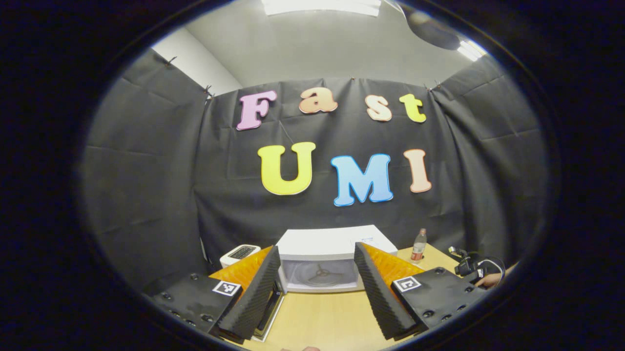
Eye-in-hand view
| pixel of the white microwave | (320, 244) |
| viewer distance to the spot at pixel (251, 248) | 66 cm. |
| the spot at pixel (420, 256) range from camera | 54 cm. |
